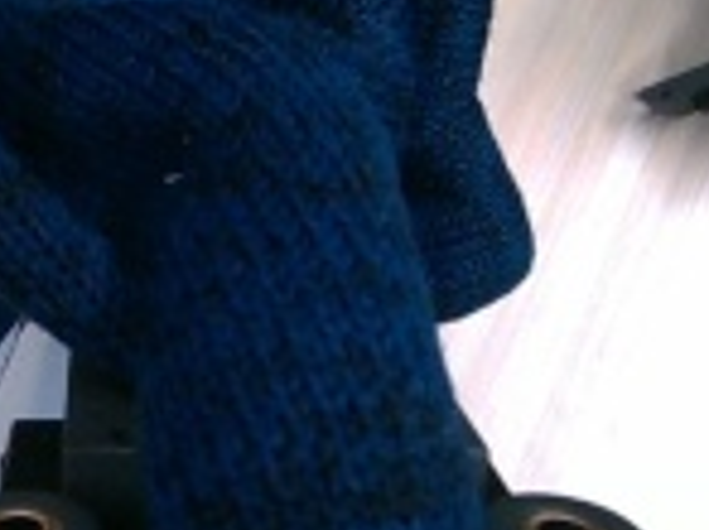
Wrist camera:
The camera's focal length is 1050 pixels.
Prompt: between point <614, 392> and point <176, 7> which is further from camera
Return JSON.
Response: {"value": "point <614, 392>"}

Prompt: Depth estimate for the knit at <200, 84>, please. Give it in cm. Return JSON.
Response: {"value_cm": 8.3}

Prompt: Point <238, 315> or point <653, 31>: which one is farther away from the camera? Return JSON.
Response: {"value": "point <653, 31>"}

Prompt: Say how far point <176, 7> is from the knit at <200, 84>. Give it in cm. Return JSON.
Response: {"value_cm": 0.8}

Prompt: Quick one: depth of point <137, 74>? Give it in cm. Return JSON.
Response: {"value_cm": 8.3}

